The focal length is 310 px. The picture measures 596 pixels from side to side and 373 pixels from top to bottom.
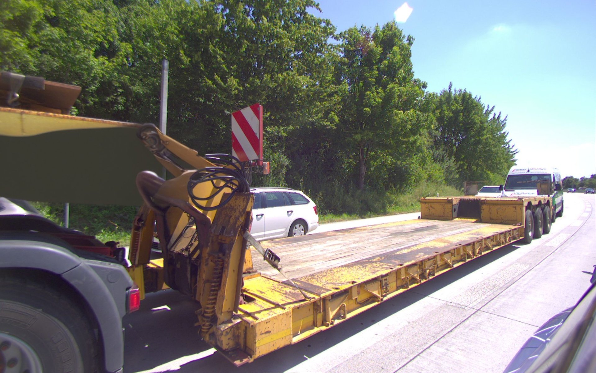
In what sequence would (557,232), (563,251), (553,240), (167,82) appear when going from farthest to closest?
(557,232) → (553,240) → (563,251) → (167,82)

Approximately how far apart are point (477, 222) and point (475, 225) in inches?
40.2

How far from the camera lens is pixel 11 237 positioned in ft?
8.63

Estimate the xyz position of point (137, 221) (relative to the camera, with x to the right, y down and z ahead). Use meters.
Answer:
(-2.01, 0.48, 3.95)

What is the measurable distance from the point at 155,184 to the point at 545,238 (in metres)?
10.6

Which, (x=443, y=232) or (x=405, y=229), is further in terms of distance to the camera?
(x=405, y=229)

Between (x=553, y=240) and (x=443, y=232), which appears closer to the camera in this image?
(x=443, y=232)

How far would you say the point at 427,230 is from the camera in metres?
6.48

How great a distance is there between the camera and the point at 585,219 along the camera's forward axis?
1381 centimetres

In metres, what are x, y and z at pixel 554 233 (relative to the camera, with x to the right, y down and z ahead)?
(8.24, 1.53, 9.74)

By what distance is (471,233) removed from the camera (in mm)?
6082

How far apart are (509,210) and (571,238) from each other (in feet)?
8.29

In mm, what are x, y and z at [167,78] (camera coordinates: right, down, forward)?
(-986, -783, 2404)

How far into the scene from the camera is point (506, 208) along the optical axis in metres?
8.18

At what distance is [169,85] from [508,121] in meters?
46.1

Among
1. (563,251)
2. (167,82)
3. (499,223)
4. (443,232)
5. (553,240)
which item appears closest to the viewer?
(167,82)

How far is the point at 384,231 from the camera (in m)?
6.49

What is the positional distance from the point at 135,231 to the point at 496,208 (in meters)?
8.66

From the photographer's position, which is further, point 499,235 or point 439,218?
point 439,218

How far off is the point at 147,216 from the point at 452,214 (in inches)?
334

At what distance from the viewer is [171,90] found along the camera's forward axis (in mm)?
2398

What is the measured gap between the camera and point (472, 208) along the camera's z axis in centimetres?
923

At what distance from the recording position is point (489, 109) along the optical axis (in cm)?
3961
